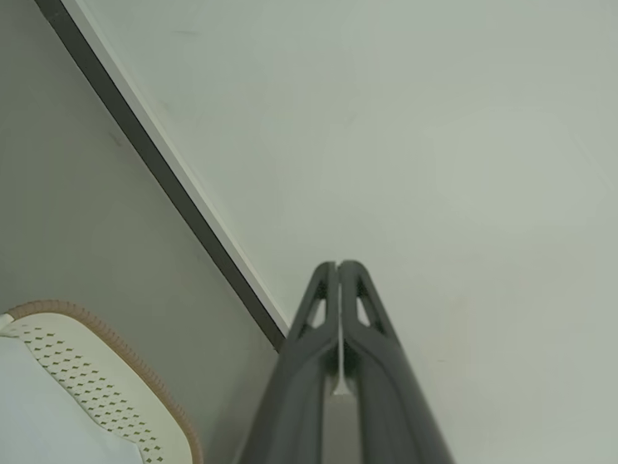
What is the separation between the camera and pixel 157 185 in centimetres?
75.3

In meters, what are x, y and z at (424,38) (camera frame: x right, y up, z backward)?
(0.162, 0.270, -0.558)

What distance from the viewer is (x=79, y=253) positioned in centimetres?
57.7

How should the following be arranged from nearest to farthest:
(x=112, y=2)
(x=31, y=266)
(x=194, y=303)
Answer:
1. (x=31, y=266)
2. (x=112, y=2)
3. (x=194, y=303)

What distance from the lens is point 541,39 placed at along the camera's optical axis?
532mm

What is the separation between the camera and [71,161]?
60.8cm

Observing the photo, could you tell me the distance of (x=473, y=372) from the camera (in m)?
0.879

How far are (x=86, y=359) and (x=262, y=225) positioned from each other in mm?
403

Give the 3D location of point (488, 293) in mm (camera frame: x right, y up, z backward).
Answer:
(348, -120, -762)

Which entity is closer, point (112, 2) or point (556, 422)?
point (112, 2)

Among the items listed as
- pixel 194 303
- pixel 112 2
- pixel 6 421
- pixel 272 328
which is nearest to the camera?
pixel 6 421

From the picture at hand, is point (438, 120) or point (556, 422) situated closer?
point (438, 120)

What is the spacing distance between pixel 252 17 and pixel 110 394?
52.6 centimetres

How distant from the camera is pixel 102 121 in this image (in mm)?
679

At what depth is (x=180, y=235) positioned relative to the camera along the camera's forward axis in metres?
0.771

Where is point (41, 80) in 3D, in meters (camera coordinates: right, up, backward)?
(-0.387, 0.220, -0.597)

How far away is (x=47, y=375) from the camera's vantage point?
0.439 meters

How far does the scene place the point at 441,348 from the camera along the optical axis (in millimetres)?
855

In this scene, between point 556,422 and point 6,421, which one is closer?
point 6,421

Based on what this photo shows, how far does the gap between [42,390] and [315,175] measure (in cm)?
47.7

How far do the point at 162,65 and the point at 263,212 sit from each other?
290 millimetres

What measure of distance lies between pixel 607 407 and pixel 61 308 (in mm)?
1088
